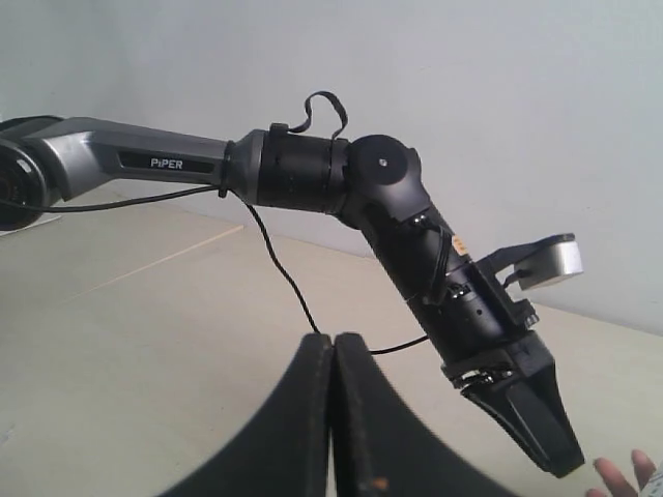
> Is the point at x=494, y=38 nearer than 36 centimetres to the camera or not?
No
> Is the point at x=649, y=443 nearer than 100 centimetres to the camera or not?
Yes
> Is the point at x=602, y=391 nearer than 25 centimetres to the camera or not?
No
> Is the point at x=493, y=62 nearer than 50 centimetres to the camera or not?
No
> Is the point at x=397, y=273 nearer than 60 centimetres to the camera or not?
Yes
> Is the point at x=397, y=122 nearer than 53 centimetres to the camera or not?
No
